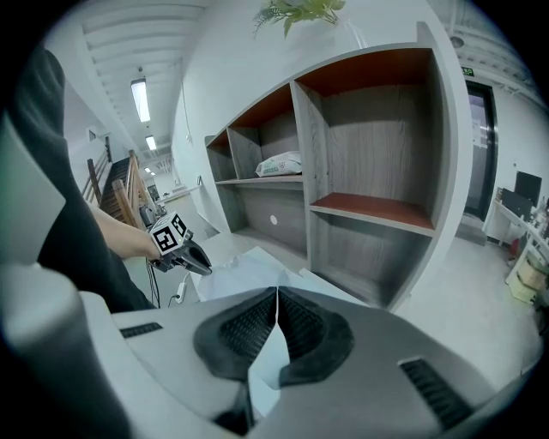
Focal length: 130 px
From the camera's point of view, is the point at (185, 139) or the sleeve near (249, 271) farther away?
point at (185, 139)
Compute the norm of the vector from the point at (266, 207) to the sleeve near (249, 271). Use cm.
31.9
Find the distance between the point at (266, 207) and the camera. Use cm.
65.4
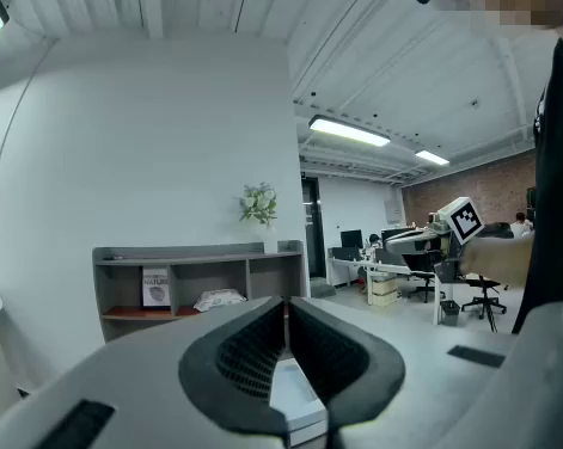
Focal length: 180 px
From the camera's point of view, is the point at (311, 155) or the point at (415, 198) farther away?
point at (415, 198)
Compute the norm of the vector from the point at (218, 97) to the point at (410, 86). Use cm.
229.4
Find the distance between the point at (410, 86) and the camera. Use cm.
156.1
